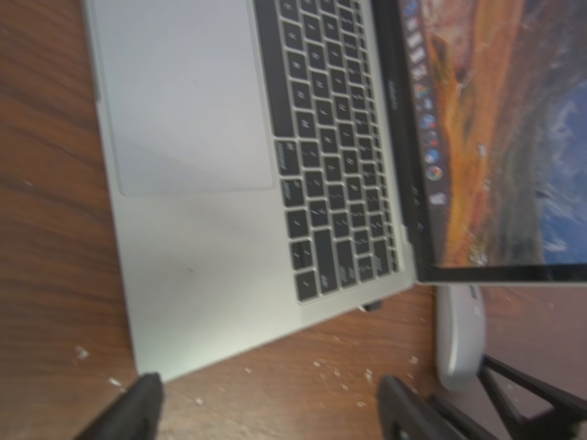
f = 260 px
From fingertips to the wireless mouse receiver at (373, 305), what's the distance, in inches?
~6.1 in
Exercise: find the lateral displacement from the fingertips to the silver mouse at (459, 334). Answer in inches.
Right: 7.1 in
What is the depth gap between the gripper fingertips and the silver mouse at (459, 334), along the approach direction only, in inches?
~4.3 in
